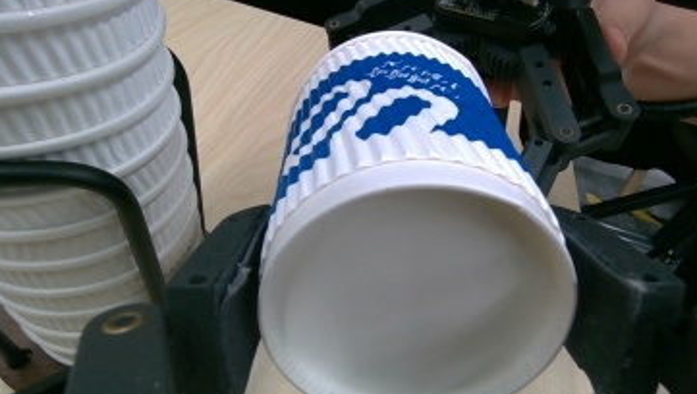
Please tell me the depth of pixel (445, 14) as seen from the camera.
180 millimetres

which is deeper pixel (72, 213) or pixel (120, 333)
pixel (72, 213)

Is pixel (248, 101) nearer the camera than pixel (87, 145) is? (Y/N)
N

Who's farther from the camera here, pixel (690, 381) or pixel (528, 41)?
pixel (528, 41)

